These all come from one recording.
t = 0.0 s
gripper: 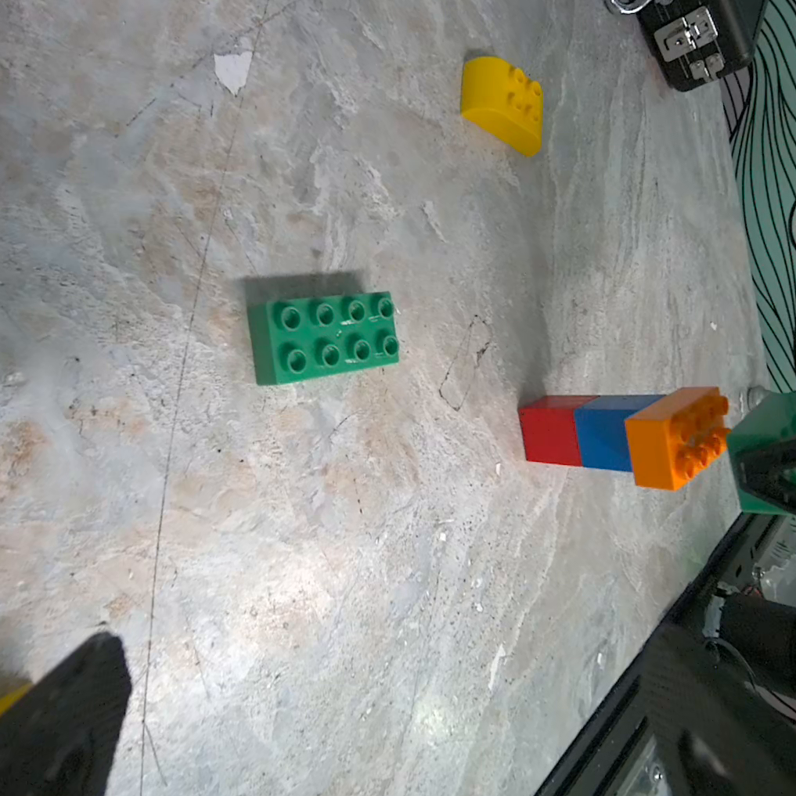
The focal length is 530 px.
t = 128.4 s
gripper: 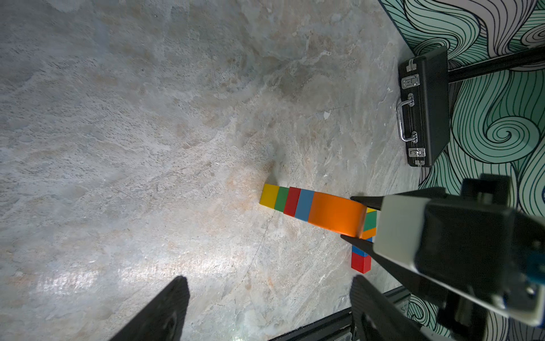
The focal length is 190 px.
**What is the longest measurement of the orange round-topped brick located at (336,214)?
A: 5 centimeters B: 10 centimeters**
A

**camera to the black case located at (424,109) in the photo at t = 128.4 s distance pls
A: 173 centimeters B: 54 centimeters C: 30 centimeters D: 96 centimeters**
B

